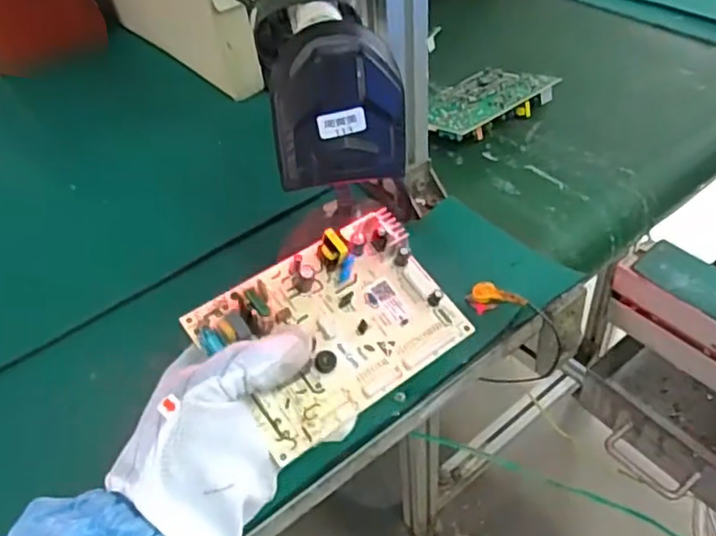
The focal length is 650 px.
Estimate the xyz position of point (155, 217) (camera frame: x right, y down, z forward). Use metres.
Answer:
(-0.200, -0.050, 0.643)

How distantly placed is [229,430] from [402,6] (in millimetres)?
321

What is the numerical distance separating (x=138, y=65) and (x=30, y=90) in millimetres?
139

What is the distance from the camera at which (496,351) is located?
45.9cm

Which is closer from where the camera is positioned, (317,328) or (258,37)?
(317,328)

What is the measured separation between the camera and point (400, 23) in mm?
474

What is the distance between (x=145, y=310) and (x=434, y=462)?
0.557 m

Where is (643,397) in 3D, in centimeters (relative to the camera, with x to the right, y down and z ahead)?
(23.7, 10.8, 54.2)

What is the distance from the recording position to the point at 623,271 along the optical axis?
0.466 m

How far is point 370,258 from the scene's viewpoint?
0.404m

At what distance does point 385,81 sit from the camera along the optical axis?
345 mm

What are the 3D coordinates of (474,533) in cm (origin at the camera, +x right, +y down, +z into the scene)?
(20.2, 46.3, 113.4)

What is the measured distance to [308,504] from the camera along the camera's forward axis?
0.392 meters

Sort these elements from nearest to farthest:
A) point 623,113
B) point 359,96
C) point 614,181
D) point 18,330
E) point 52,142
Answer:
point 359,96 → point 18,330 → point 614,181 → point 623,113 → point 52,142

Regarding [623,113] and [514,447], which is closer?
[623,113]

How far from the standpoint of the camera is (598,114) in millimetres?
643

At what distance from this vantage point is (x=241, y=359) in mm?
316

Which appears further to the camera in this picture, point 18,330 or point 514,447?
point 514,447

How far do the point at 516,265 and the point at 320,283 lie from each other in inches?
7.32

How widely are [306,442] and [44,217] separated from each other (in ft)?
1.323

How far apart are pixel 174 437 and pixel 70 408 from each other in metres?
0.192

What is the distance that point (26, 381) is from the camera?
0.458 m

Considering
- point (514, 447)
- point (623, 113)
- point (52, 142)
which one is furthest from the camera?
point (514, 447)
